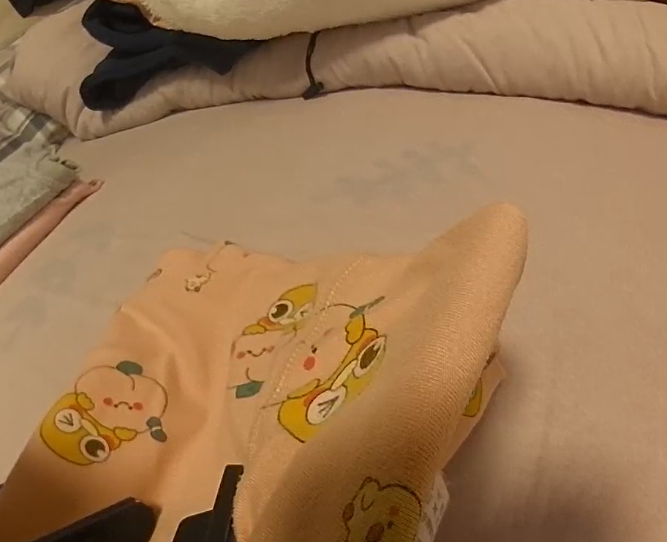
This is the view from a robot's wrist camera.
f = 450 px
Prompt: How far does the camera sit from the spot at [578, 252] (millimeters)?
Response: 192

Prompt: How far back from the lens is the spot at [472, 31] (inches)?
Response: 12.6

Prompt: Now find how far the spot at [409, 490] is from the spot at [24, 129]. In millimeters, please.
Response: 826

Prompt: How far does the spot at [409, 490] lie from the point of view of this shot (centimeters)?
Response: 6.7

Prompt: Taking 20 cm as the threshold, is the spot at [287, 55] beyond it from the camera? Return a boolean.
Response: True

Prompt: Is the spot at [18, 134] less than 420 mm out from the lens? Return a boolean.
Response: False

